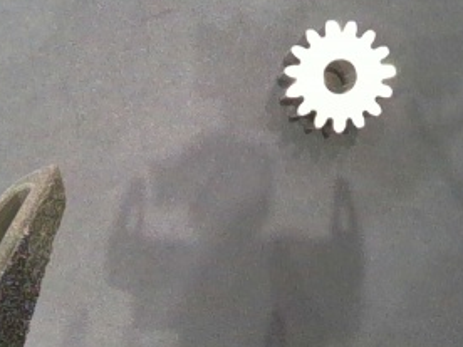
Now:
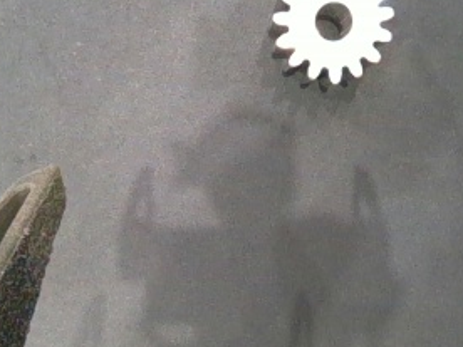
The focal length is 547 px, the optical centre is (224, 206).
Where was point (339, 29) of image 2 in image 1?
[343, 81]
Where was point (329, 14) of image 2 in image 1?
[335, 68]
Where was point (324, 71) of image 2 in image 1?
[329, 121]
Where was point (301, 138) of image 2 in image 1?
[303, 179]
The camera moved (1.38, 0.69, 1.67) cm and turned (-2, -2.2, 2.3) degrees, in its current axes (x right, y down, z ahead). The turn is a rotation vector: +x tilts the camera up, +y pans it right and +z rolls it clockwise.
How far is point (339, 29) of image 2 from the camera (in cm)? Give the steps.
Match in image 1: (343, 81)
Lens distortion: small
With the camera's turn undone = (343, 81) rotated by (2, 2.2, -2.3) degrees = (361, 54)
Shift in y = 54 - 29 = 25 px
Pixels from centre = 54 - 206 = -152 px
Depth = (focal length * move down - pixels from centre * move ahead) / shift = (547 * 0.69 - (-152) * 1.67) / 25 = (377.43 - (-253.84)) / 25 = 631.27 / 25 = 25.3 cm
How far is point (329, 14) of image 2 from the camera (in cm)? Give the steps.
Match in image 1: (335, 68)
Lens distortion: small
With the camera's turn undone = (335, 68) rotated by (2, 2.2, -2.3) degrees = (352, 41)
Shift in y = 41 - 14 = 27 px
Pixels from centre = 41 - 206 = -165 px
Depth = (focal length * move down - pixels from centre * move ahead) / shift = (547 * 0.69 - (-165) * 1.67) / 27 = (377.43 - (-275.55)) / 27 = 652.98 / 27 = 24.2 cm
